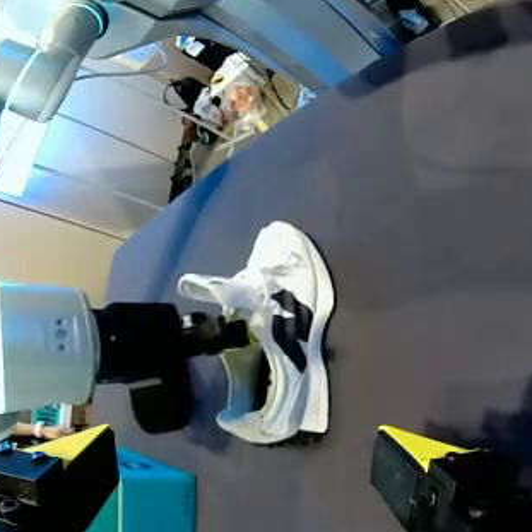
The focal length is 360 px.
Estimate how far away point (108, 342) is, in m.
0.269
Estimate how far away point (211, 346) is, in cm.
33.0
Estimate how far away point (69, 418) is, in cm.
167.8
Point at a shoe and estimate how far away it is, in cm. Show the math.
Position in the image: (281, 295)
Edge pixels: (248, 264), (298, 433)
Apparent size = sqrt((298 - 248)^2 + (433 - 264)^2) = 176 px
Actual size: about 20.5 cm
Depth = focal length * actual size / apparent size = 360 * 20.5 / 176 = 41.9 cm
